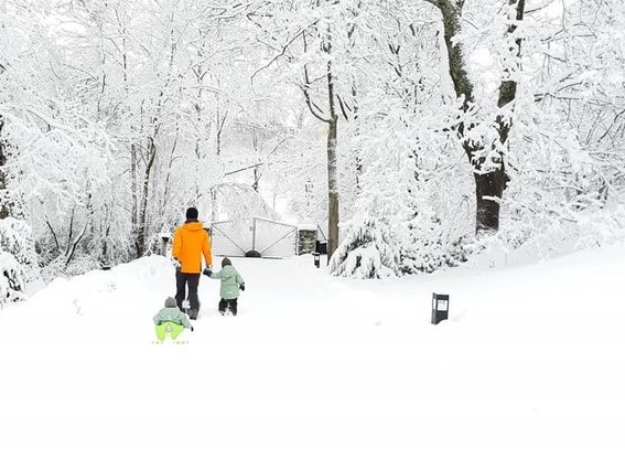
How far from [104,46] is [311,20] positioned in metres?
8.87

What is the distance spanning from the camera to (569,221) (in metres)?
9.75

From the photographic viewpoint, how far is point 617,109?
12035 mm

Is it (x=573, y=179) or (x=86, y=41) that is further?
(x=86, y=41)

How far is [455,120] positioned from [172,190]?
14142 mm

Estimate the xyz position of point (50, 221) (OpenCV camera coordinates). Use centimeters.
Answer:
(-927, -47, 1927)

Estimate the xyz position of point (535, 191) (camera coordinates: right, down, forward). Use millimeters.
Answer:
(4037, -782, 10359)

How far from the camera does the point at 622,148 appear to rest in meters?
12.1

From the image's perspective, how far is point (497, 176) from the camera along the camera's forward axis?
10.7 m

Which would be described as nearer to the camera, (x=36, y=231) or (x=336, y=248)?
(x=336, y=248)

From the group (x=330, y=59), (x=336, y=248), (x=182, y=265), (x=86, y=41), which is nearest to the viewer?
(x=182, y=265)

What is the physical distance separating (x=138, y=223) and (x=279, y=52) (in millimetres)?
8526

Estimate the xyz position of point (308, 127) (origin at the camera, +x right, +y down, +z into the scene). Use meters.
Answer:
(-0.26, -6.00, 31.32)

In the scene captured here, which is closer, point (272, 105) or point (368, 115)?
point (368, 115)

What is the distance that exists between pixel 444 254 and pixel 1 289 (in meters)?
9.00

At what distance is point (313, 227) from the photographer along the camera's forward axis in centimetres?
2450

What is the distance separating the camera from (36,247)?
20.0m

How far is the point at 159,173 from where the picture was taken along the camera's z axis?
71.3 ft

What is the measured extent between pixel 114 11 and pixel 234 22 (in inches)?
239

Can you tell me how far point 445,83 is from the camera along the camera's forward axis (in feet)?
36.2

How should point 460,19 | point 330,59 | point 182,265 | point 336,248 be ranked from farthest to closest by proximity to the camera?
1. point 336,248
2. point 330,59
3. point 460,19
4. point 182,265

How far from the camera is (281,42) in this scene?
1454cm

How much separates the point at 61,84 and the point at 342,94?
9.64 metres
